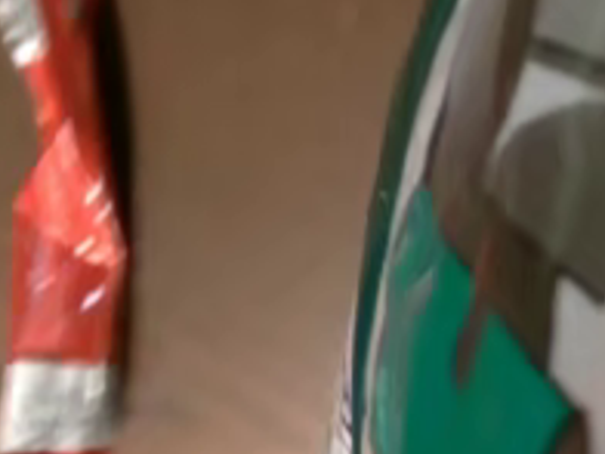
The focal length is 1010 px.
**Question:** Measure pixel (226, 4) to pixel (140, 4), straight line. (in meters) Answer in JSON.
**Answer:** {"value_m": 0.027}

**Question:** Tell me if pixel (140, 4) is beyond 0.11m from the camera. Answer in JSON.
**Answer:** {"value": true}

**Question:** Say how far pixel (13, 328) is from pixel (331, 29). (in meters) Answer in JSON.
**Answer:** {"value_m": 0.115}

